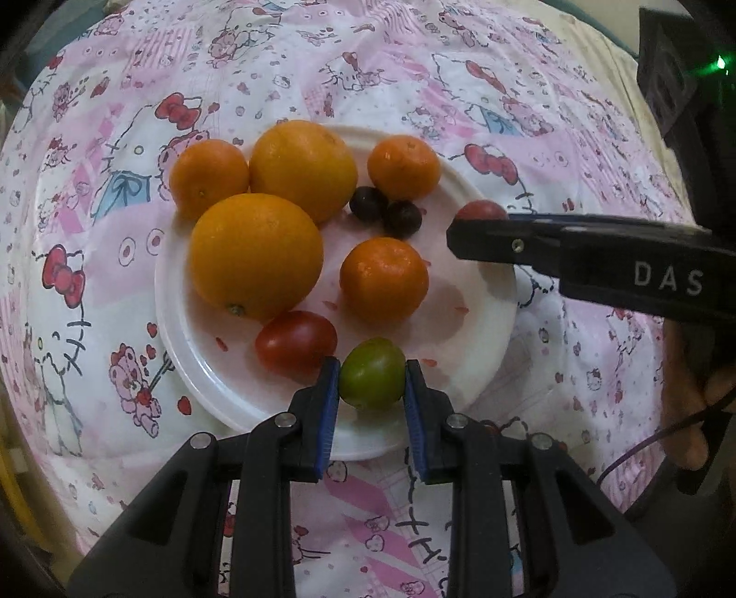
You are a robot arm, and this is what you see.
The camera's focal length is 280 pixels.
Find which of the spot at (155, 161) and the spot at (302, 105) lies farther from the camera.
spot at (302, 105)
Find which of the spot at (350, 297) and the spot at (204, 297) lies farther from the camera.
spot at (350, 297)
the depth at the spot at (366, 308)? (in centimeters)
13.1
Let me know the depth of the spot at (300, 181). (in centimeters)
12.6
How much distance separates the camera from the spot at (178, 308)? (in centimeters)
11.8
